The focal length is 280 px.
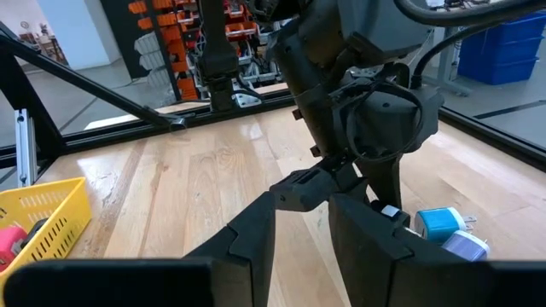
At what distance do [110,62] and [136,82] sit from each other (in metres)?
1.65

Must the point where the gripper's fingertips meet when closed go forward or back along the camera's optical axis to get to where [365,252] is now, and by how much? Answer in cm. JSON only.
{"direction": "back", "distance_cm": 3.6}

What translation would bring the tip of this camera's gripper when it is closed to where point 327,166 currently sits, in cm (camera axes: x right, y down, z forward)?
(3.1, -1.0, 11.3)

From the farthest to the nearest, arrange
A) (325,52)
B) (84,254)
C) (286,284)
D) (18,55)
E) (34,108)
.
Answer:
1. (34,108)
2. (18,55)
3. (84,254)
4. (286,284)
5. (325,52)

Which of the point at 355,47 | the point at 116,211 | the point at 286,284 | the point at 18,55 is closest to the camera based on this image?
the point at 355,47

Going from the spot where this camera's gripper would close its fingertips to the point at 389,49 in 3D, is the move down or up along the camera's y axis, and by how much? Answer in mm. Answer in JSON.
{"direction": "up", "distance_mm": 83}

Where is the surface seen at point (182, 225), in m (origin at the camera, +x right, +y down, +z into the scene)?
(-0.115, 0.086, 0.344)

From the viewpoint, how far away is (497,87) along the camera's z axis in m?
2.65

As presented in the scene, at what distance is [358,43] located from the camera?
0.17 metres

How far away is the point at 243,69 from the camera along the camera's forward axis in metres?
2.20

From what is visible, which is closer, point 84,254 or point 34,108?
point 84,254

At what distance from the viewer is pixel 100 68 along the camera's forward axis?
4.83 metres

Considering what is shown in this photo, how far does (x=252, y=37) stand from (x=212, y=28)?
1.79 metres

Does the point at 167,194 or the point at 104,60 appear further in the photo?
the point at 104,60

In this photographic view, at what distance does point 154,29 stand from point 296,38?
247.2 cm

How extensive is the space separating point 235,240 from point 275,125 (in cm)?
49.7

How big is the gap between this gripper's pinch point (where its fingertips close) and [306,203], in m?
0.10

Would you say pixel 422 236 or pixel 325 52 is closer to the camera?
pixel 325 52

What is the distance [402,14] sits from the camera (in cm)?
16.5

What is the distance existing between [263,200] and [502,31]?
329.2cm

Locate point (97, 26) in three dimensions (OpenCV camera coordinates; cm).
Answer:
(-274.5, -200.2, 427.6)

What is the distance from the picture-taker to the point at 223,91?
0.59m

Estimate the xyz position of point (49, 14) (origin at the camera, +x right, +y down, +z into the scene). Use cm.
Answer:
(-335.2, -209.6, 410.5)

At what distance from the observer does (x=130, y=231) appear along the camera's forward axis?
347 mm

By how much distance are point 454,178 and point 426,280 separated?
0.36 metres

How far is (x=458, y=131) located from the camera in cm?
44.7

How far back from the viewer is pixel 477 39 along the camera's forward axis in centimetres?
267.2
